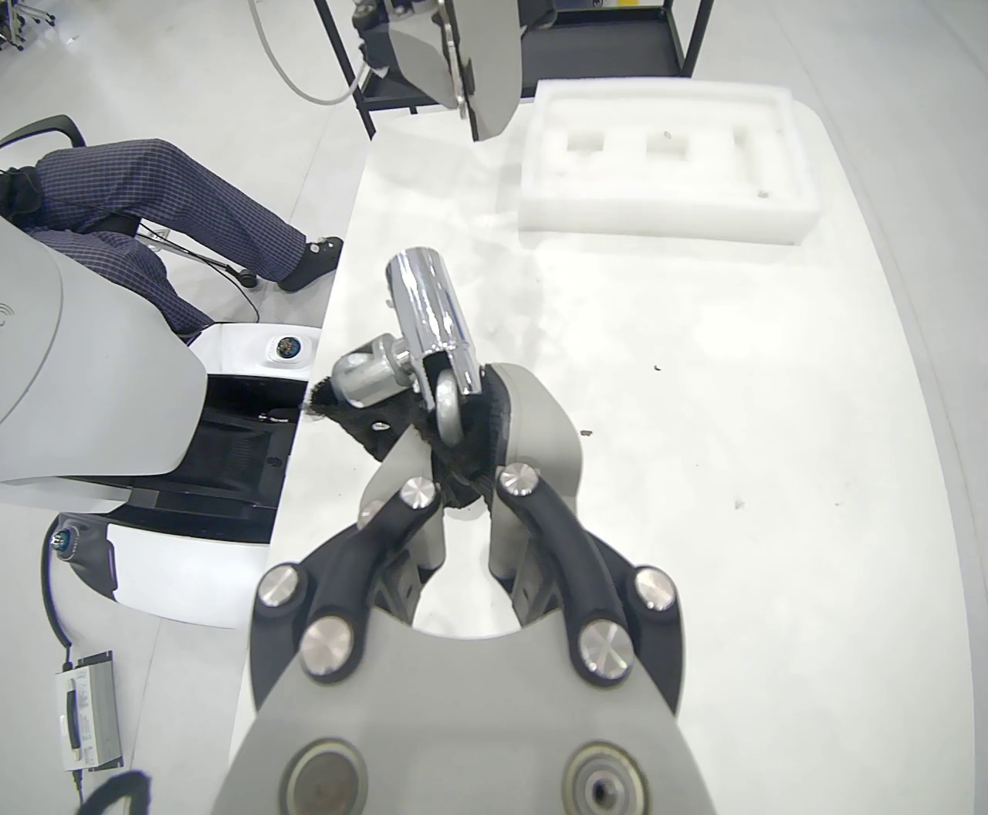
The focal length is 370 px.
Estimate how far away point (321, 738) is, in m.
0.05
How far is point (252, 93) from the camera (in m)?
1.76
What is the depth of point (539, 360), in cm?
36.8
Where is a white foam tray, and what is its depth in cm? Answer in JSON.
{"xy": [670, 161], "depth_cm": 38.5}
